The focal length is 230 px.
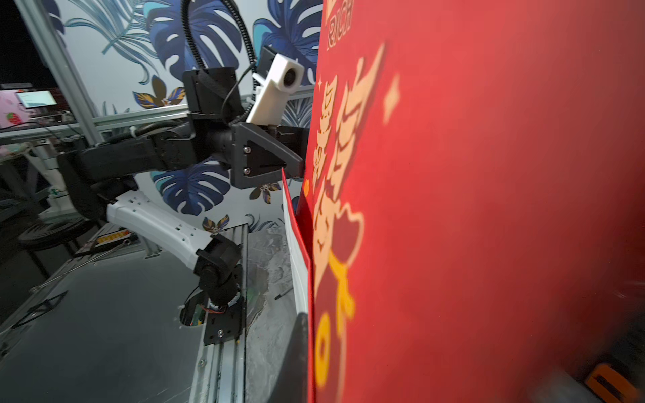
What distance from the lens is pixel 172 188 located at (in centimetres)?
70.4

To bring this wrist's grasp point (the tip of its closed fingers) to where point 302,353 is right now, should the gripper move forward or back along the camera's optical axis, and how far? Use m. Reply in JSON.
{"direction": "back", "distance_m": 0.025}

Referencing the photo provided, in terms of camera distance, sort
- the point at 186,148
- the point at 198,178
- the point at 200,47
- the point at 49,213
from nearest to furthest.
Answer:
1. the point at 186,148
2. the point at 200,47
3. the point at 198,178
4. the point at 49,213

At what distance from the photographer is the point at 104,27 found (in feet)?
1.69

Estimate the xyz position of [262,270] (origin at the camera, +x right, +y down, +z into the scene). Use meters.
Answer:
(-0.138, 0.186, 0.616)

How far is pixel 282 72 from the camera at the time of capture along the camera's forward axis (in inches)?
10.20

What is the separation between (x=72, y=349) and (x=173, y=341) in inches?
8.55

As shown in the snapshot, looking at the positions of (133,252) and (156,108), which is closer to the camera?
(156,108)

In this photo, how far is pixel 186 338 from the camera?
0.46 meters

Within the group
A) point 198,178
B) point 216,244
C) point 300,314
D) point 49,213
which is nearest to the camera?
point 300,314

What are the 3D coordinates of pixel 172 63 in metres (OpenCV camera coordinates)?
(-0.356, -0.318, 0.574)

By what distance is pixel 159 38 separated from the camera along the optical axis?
546 mm

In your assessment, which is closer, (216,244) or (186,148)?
(186,148)

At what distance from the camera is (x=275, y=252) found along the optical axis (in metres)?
0.67

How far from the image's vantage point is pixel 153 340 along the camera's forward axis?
0.47 meters

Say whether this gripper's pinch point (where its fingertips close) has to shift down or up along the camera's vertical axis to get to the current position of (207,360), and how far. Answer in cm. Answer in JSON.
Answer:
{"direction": "down", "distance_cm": 23.5}

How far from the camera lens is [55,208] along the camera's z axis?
3.346 ft

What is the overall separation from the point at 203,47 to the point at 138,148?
13.96 inches

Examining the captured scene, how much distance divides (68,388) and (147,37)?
695 mm

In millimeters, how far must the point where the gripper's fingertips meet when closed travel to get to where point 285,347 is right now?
401

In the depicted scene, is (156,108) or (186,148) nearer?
(186,148)

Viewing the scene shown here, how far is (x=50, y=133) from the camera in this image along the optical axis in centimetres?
63.7

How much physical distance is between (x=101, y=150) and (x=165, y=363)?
0.38 meters

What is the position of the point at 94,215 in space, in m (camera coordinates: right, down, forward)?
(-0.408, 0.032, 0.421)

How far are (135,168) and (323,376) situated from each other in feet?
1.46

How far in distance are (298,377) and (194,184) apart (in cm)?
75.5

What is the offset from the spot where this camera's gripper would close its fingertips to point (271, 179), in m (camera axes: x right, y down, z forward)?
(-0.047, -0.070, 0.160)
